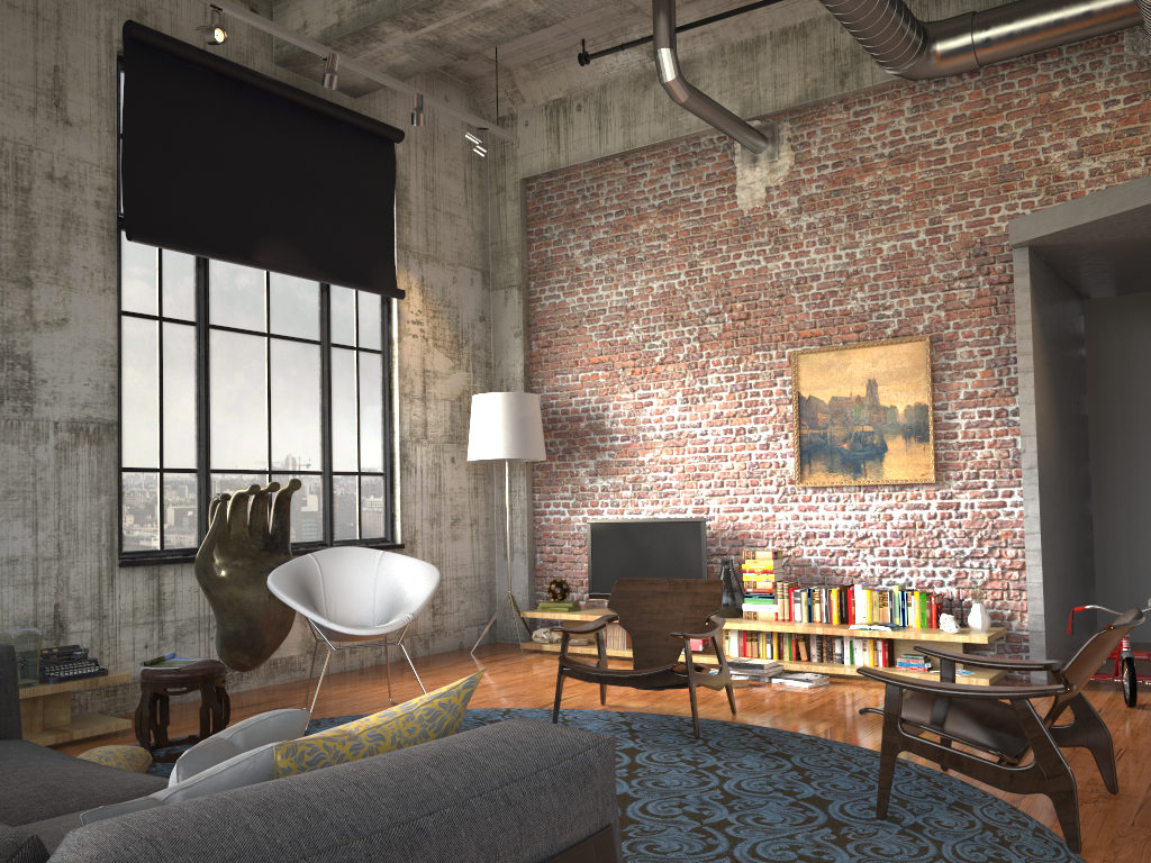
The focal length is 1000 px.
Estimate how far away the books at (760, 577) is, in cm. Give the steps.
Edges: (742, 577), (783, 577)
Physical size: about 31.3 cm
Size in pixels = 783 - 742 = 41 px
Depth = focal length * physical size / size in pixels = 1000 * 31.3 / 41 = 763.4 cm
